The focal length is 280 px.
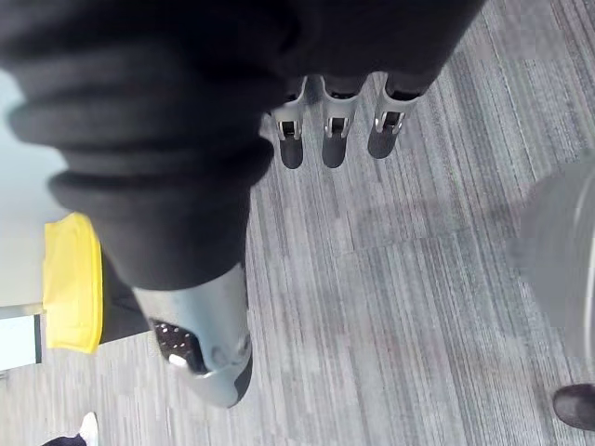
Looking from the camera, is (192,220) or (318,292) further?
(318,292)

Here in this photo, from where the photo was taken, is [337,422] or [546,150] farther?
[337,422]

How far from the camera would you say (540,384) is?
0.465m

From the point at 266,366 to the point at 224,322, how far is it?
86.0cm

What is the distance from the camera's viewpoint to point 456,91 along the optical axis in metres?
0.584

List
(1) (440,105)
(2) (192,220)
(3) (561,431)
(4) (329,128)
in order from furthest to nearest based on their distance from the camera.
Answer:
1. (1) (440,105)
2. (3) (561,431)
3. (4) (329,128)
4. (2) (192,220)

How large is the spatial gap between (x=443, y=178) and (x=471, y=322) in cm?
28.8

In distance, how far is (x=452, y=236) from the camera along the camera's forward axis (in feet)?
1.860

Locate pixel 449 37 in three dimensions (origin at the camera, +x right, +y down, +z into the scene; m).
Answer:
(0.035, -0.042, 0.061)

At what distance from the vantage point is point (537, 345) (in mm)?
472

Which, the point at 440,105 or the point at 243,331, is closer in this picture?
the point at 243,331

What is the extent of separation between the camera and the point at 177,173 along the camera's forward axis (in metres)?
0.049

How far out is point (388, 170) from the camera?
65.9cm

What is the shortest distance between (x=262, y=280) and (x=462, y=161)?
24.08 inches

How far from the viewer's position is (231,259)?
68 millimetres

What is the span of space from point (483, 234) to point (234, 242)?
60.4 cm

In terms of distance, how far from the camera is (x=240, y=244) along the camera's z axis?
0.234 ft

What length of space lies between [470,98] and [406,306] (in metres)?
0.445

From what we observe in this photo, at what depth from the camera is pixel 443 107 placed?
59.7 centimetres

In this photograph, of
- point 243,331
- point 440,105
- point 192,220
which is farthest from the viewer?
point 440,105

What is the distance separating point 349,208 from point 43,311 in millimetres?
926

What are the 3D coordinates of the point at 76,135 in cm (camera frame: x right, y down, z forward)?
(-3.3, -1.5, 4.4)

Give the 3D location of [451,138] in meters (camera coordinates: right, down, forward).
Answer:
(0.333, -0.192, 0.583)
